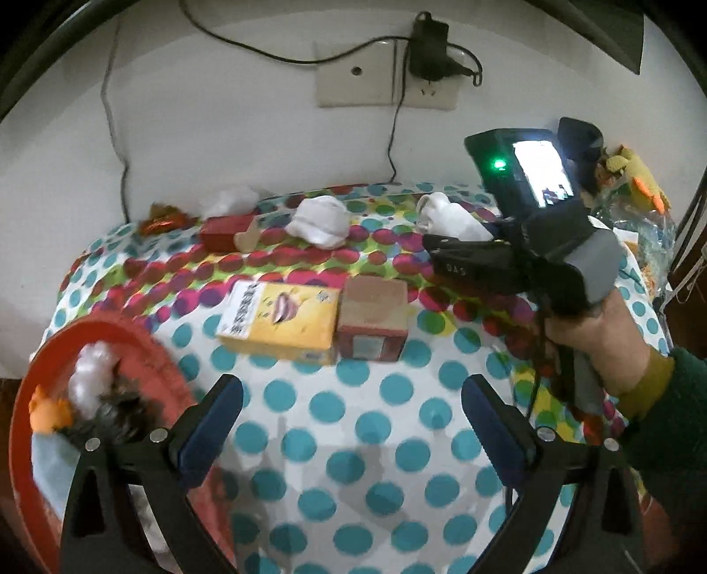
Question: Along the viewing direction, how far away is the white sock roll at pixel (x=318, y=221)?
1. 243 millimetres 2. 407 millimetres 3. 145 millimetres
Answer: 1

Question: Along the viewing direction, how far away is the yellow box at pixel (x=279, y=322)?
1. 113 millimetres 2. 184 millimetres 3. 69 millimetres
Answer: 2

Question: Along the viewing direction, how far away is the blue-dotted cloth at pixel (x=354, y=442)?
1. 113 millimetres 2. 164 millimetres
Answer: 2

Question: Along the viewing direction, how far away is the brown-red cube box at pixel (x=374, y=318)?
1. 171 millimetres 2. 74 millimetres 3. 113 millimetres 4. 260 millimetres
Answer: 1

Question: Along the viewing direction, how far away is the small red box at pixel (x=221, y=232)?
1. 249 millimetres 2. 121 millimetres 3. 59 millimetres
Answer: 1

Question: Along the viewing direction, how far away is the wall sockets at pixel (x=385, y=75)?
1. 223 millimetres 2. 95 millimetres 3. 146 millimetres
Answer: 1

